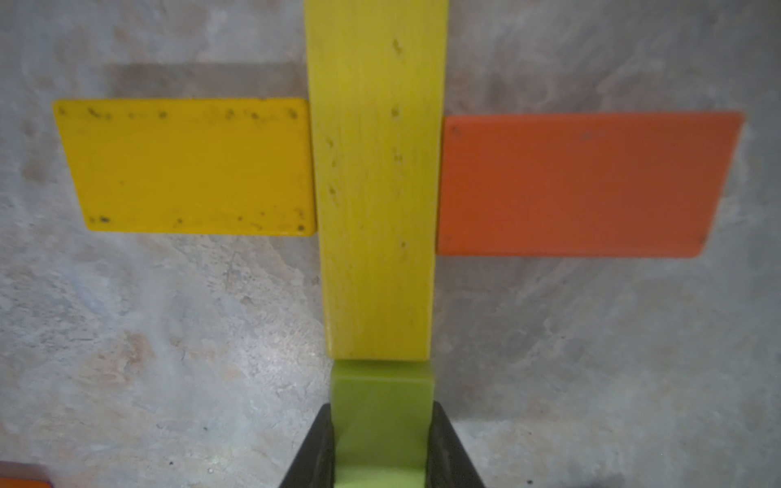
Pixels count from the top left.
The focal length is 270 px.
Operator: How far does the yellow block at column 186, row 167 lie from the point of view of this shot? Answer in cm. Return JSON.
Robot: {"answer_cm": 6.6}
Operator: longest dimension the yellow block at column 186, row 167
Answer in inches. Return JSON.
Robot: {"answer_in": 2.4}
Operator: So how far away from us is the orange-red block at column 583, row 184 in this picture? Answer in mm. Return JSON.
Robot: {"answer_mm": 61}
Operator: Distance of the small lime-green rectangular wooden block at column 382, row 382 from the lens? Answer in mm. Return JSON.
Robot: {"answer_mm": 74}
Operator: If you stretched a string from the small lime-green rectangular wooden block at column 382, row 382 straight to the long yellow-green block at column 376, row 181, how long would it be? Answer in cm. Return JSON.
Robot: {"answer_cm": 4.9}
